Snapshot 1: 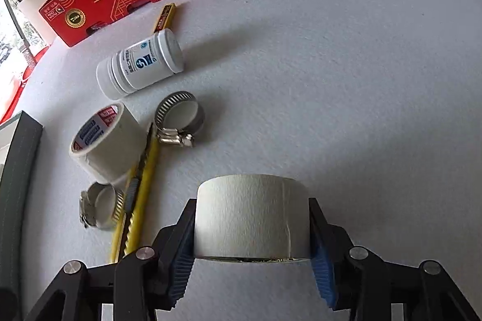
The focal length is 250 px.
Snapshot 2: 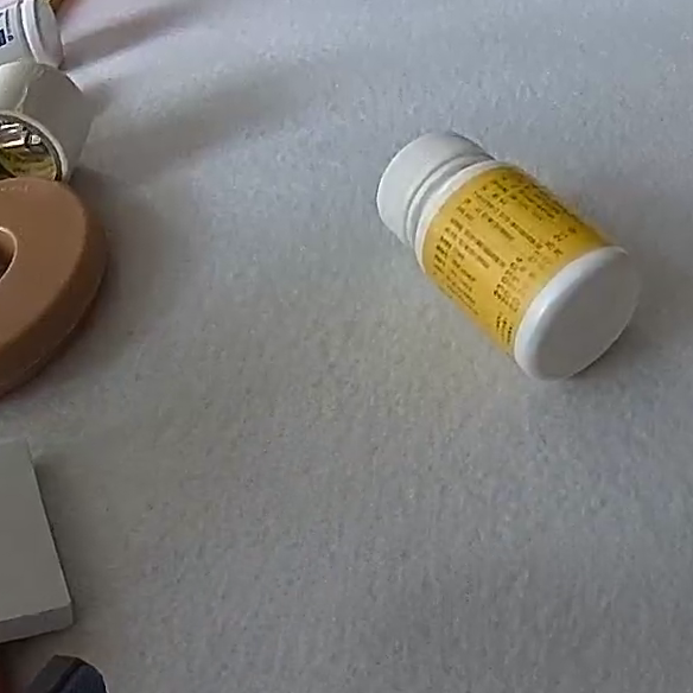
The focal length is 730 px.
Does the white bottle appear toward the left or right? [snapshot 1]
left

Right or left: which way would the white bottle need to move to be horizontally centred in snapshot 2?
left

